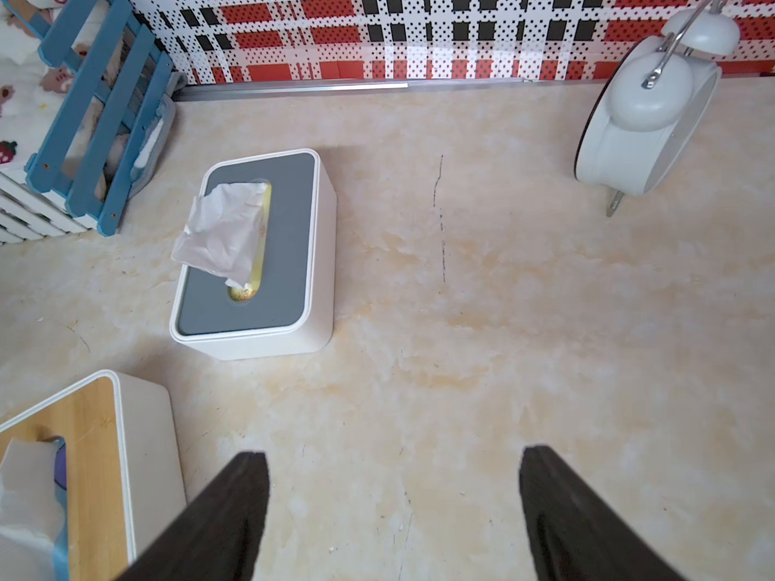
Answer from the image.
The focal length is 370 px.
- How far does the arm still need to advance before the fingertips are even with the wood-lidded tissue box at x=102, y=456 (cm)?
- Approximately 12 cm
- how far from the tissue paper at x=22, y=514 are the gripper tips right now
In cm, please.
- Approximately 30 cm
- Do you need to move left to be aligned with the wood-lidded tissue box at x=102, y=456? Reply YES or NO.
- YES
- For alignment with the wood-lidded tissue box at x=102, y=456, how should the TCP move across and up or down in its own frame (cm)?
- Left by 21 cm, down by 15 cm
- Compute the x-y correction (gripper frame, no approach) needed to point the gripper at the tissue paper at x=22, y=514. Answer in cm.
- Left by 24 cm, down by 15 cm
